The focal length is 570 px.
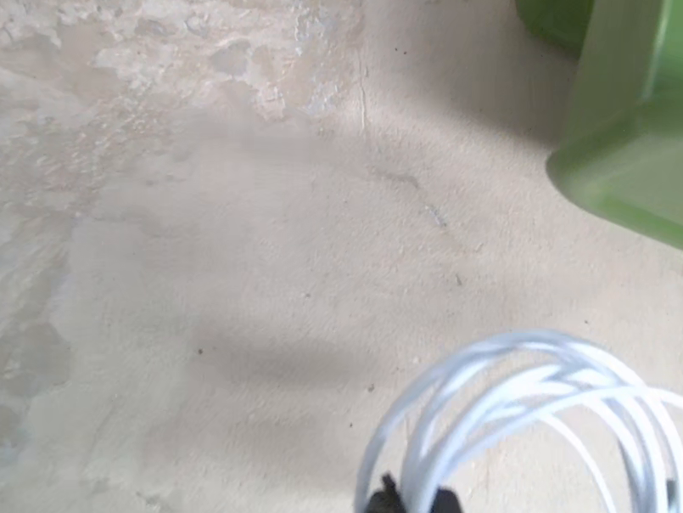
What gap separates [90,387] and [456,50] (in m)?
0.163

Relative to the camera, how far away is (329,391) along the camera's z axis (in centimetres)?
18.5

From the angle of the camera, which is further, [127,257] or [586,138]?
[127,257]

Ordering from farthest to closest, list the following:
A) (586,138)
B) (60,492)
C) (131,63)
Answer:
1. (131,63)
2. (60,492)
3. (586,138)

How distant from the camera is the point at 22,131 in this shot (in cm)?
18.8

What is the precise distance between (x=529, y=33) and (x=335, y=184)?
0.102 m

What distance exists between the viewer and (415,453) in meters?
0.107

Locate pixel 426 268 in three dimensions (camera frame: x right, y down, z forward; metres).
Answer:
(0.030, 0.003, 0.196)

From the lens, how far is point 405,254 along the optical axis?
196 millimetres

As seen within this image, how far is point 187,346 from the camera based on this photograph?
0.182 meters

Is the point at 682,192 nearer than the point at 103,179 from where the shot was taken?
Yes

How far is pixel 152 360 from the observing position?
7.10 inches

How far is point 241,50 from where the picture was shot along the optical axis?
20.2 cm

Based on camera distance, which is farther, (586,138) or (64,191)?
(64,191)

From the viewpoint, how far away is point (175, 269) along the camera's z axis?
186 mm

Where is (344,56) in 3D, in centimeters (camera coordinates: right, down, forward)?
(0.2, -7.0, 20.7)

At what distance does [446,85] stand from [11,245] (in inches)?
5.90

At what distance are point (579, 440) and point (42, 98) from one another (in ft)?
0.667

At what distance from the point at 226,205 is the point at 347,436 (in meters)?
0.078

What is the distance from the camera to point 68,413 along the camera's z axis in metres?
0.175

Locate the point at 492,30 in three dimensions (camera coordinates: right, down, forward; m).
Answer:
(0.062, -0.087, 0.219)

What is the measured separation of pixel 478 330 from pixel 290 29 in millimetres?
122

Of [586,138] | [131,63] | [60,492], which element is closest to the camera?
[586,138]
